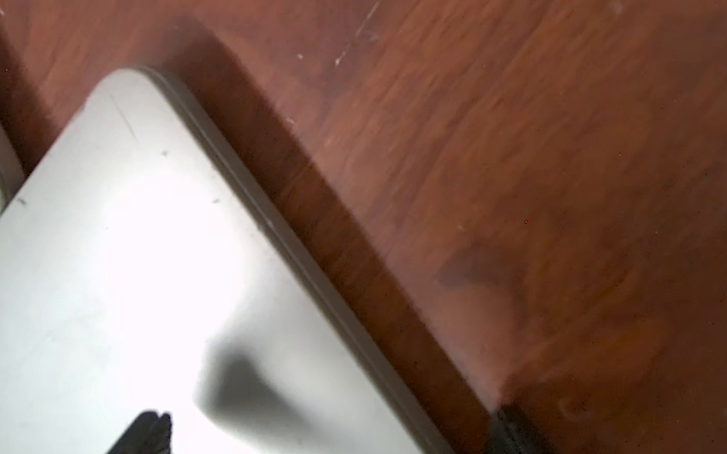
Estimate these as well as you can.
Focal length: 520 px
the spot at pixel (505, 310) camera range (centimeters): 9.5
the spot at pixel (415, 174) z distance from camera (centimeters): 9.3
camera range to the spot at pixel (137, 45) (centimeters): 10.3
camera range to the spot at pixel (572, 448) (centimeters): 9.8
